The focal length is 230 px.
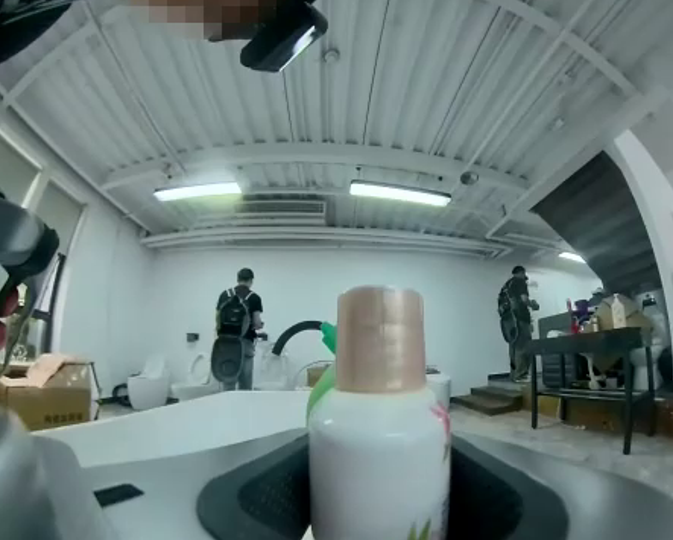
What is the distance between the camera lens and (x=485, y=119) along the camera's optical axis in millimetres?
1780

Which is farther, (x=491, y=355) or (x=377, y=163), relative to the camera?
(x=491, y=355)

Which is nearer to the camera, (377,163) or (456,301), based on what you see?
(377,163)

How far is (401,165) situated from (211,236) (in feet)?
9.205

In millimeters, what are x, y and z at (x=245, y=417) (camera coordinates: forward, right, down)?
(1015, -496, 721)

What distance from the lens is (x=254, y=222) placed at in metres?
3.273

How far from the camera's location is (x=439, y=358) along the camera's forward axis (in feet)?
10.271

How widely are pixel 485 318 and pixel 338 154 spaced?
11.036 feet

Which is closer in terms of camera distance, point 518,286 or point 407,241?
point 518,286

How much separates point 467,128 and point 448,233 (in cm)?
209.7

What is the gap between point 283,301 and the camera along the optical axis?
3.472m

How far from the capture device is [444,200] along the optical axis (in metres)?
2.474

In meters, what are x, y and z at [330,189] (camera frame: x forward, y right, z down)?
(2.950, -0.094, -1.026)

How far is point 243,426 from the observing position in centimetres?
95.7

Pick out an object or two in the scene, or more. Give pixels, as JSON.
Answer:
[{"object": "white bottle", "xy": [379, 530]}]

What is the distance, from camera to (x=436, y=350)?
3.174 metres

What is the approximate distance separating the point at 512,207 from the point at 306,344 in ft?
11.337

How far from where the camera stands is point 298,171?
277.5 centimetres
